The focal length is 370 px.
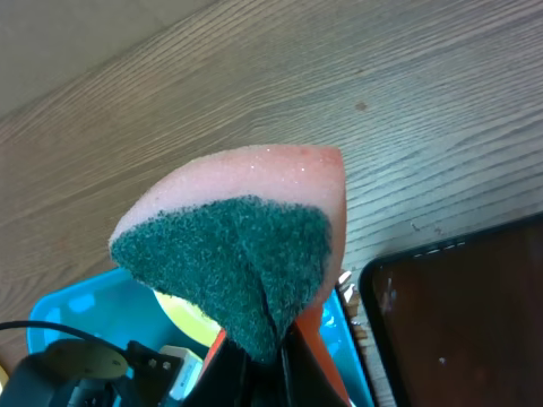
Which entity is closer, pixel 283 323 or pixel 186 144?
pixel 283 323

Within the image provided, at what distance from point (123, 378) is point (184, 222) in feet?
0.723

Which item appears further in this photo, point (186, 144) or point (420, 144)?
point (186, 144)

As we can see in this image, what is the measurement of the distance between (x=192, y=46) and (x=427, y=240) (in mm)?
347

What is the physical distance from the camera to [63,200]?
49.9 cm

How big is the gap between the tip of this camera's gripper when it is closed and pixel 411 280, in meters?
0.278

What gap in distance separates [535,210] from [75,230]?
51.9cm

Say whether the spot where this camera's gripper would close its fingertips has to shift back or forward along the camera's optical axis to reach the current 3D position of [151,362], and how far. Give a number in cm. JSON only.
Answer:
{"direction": "forward", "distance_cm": 23.8}

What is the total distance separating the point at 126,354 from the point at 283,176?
12.49 inches

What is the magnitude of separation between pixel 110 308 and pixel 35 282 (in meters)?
0.141

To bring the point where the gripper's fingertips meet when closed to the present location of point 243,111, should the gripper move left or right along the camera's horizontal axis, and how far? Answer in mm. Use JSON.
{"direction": "left", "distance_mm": 29}

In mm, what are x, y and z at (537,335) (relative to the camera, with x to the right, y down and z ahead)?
(217, 108, 302)

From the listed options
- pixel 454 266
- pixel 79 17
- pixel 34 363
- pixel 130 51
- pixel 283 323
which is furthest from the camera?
pixel 130 51

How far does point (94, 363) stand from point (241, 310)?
8.80 inches

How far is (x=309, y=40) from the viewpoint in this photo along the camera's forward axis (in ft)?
1.302

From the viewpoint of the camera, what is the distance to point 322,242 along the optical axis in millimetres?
82

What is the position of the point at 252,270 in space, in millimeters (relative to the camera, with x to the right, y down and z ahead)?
(-4, 14, 79)

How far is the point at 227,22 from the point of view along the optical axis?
433 mm

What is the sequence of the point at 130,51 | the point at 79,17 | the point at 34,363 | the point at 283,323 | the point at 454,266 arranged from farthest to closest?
1. the point at 130,51
2. the point at 79,17
3. the point at 454,266
4. the point at 34,363
5. the point at 283,323

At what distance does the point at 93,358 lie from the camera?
25.4 centimetres

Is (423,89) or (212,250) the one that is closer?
(212,250)

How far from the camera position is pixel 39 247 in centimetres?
50.7

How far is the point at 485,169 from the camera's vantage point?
12.96 inches

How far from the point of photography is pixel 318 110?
0.387 metres

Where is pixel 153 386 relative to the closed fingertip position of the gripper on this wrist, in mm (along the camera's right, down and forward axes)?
(-101, 125, 222)

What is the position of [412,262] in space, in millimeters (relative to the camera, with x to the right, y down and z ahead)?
(129, 54, 339)

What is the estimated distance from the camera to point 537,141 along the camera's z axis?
0.318 m
